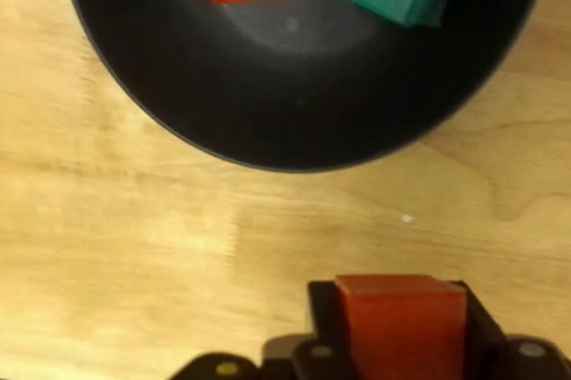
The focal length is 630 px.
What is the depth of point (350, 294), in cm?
14.5
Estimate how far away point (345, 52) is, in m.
0.287
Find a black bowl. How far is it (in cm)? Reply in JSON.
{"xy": [290, 114], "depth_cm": 28.1}
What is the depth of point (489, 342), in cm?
13.5
